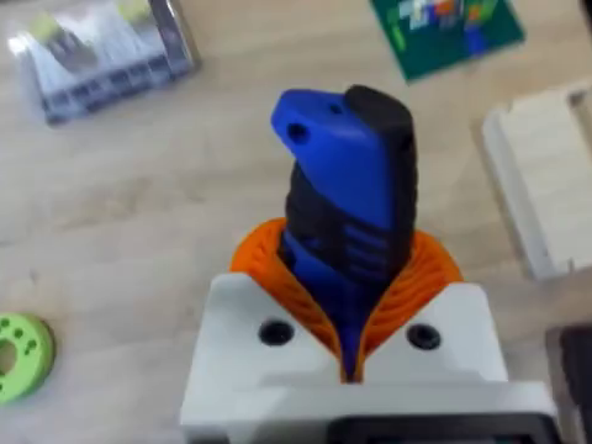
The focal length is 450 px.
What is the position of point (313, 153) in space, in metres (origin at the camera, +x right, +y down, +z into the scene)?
(0.006, -0.021, 0.139)

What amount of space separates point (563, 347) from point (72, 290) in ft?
1.78

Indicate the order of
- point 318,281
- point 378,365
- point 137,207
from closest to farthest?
point 378,365 → point 318,281 → point 137,207

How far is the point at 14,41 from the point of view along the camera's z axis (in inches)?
24.12

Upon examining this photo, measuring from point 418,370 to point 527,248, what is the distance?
45.3 cm

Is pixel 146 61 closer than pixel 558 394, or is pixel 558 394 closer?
pixel 558 394

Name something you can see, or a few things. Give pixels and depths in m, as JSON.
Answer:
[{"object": "blue screwdriver", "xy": [343, 211], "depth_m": 0.144}]

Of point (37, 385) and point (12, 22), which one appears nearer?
point (37, 385)

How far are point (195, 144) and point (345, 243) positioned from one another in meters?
0.45

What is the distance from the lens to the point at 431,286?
0.14m

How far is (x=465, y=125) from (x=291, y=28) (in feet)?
0.86

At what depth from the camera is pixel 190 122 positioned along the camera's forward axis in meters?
0.57

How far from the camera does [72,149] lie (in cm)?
57.7

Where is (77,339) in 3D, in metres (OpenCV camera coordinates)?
(-0.237, 0.128, 0.515)

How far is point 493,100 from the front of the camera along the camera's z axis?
1.798ft

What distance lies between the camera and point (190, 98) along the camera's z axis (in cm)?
58.5

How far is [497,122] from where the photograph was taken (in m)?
0.50

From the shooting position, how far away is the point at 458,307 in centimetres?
12.1
